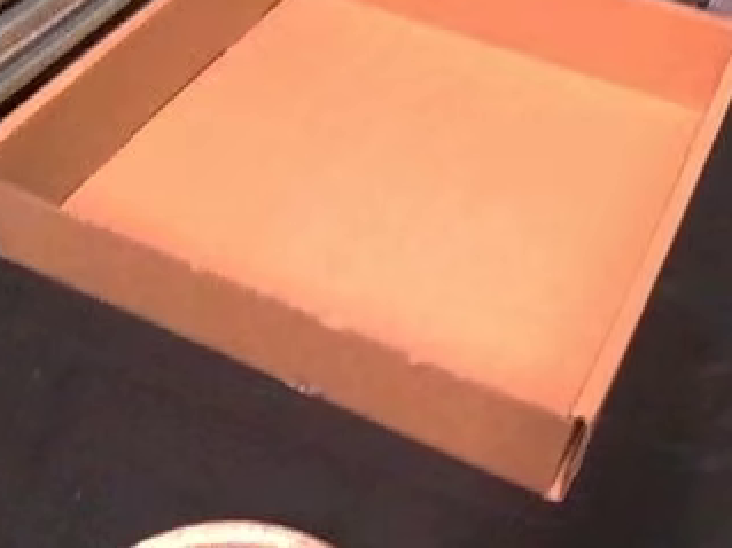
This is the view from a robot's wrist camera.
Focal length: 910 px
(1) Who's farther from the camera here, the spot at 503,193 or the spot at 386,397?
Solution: spot at 503,193
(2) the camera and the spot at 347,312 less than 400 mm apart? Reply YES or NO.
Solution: YES
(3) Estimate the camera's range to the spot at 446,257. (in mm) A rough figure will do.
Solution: 302
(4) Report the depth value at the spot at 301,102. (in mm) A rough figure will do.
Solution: 359
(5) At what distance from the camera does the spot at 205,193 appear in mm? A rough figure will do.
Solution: 322
